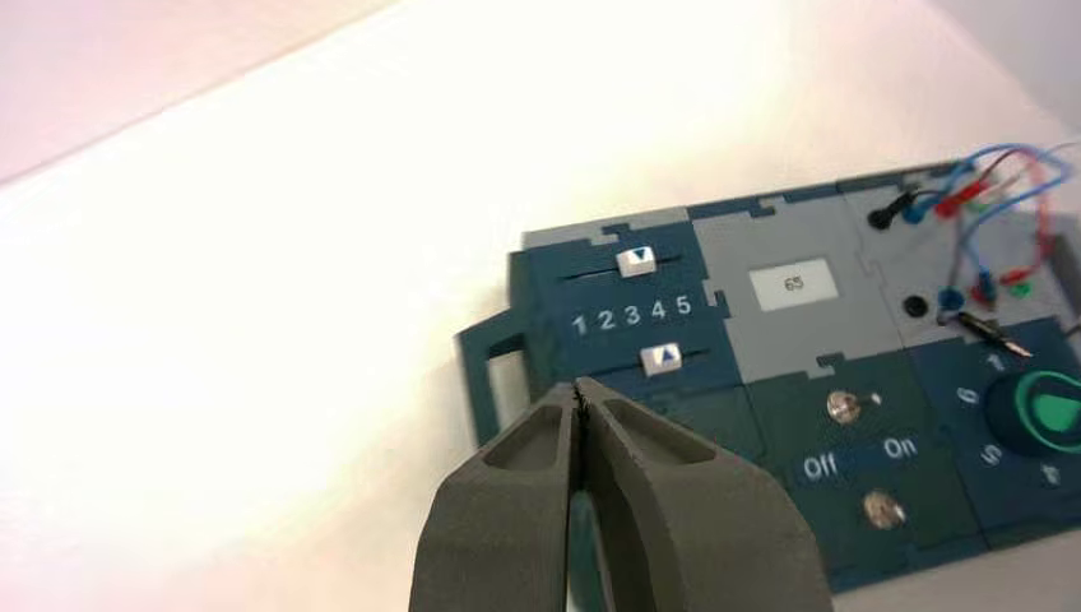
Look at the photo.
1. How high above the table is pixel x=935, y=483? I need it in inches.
3.4 inches
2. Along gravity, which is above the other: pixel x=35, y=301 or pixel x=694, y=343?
pixel x=694, y=343
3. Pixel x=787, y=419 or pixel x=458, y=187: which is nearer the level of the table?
pixel x=458, y=187
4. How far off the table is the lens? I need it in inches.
14.8 inches
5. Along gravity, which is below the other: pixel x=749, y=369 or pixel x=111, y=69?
pixel x=111, y=69
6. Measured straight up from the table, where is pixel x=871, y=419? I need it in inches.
3.4 inches
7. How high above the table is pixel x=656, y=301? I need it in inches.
3.5 inches
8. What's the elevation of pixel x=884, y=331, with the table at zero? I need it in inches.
3.4 inches
